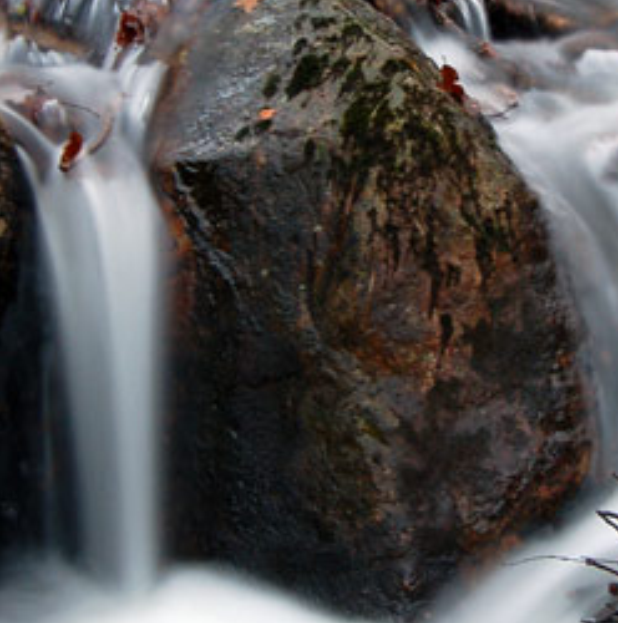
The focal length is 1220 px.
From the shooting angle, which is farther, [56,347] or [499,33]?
[499,33]

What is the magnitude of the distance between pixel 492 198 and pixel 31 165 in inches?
67.1

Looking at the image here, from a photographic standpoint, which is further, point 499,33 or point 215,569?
point 499,33

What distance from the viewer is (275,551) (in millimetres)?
4080

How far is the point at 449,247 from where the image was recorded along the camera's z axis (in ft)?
13.1

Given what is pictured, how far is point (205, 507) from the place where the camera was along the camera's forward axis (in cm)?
425

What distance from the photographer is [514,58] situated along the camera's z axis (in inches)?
235

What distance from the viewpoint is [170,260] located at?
170 inches

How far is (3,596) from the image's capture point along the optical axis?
4175mm

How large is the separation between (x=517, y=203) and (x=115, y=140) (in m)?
1.56

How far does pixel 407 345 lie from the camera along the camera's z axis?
3942 millimetres

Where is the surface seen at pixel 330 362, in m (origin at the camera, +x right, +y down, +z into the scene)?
(0.07, 0.16, 3.94)

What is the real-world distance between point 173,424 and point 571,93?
2.68 meters

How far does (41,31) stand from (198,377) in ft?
6.95

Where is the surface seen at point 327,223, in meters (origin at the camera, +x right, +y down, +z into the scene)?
(0.06, -0.29, 3.95)

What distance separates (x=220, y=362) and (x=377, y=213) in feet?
2.44

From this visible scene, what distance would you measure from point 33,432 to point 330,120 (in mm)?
1478

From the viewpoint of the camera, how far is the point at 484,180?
4148 millimetres

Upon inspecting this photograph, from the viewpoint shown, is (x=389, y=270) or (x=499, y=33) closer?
(x=389, y=270)

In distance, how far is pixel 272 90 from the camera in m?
4.20

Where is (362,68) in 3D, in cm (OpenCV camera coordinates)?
(18, -83, 412)
